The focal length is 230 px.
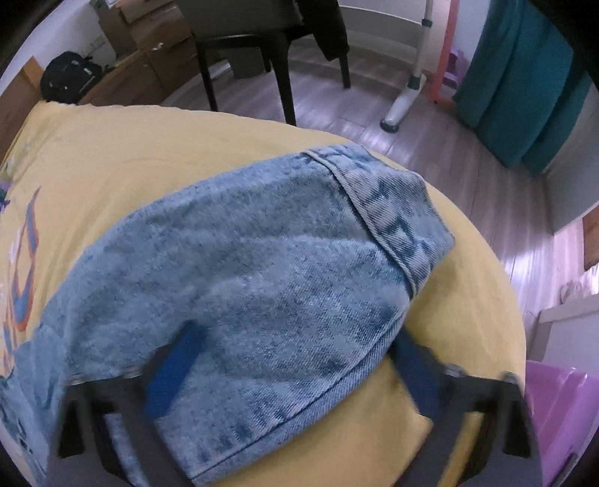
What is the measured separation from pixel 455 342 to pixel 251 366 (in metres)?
0.098

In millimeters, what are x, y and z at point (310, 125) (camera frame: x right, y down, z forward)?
(62, -528, 831)

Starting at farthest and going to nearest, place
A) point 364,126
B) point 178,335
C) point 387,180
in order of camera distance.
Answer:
point 364,126 → point 387,180 → point 178,335

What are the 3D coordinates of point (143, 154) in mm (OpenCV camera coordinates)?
(-131, -87, 154)

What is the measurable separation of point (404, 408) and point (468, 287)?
0.073 m

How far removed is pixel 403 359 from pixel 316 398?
40mm

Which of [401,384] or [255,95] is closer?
[401,384]

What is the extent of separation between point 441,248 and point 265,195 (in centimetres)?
9.2

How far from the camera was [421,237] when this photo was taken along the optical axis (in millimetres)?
103

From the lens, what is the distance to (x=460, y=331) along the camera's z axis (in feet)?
0.300

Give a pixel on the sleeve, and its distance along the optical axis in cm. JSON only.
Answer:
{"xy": [262, 270], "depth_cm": 9.7}

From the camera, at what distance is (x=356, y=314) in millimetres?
89

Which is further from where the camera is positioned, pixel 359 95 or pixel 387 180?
pixel 359 95

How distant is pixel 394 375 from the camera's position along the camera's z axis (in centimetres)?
8.8

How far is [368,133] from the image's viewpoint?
2.603 feet

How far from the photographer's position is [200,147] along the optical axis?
0.482ft

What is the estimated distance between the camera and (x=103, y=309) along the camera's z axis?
0.308ft

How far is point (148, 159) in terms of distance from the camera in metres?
0.150
